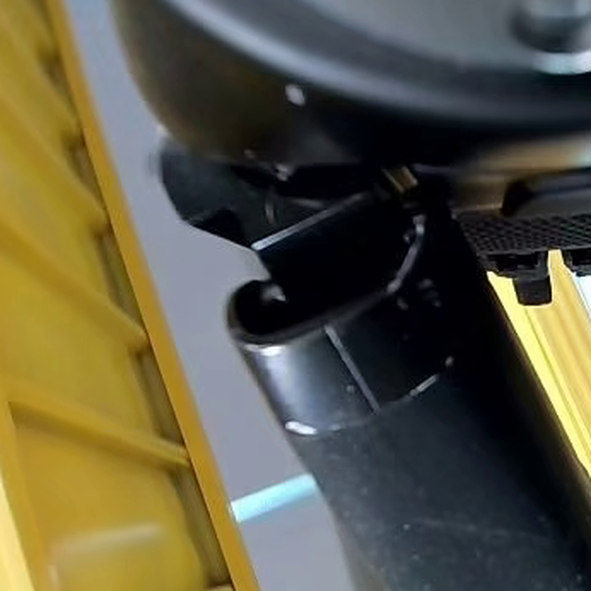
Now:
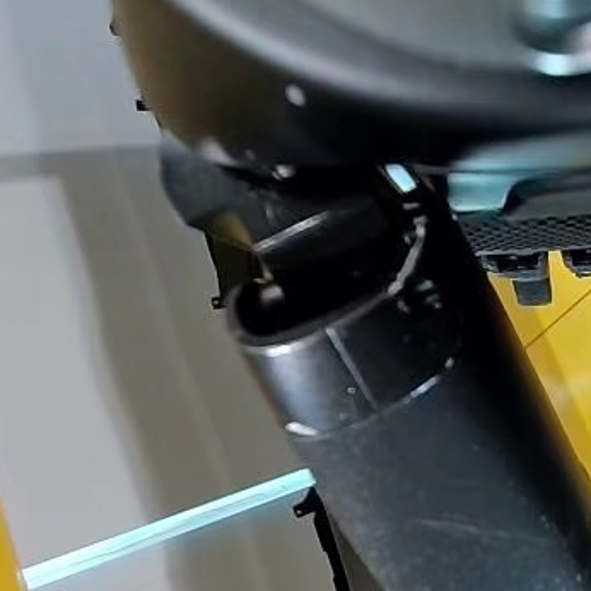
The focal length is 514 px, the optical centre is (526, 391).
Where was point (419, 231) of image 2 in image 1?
on the gripper
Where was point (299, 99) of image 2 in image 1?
on the gripper
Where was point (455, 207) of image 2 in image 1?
on the gripper
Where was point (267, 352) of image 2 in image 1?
on the gripper
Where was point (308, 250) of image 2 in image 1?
on the gripper
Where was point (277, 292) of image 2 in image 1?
on the gripper
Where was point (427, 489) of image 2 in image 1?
on the gripper
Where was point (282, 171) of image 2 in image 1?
on the gripper
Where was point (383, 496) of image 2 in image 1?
on the gripper
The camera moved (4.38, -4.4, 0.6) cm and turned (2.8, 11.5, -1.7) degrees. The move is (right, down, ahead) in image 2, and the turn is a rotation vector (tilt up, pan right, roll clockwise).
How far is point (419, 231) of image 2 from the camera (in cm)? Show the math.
Same point in image 1: it moves with the camera, so can't triangulate
Depth ≈ 6.2 cm
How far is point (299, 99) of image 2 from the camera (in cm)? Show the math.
Same point in image 1: it moves with the camera, so can't triangulate
Depth ≈ 4.7 cm
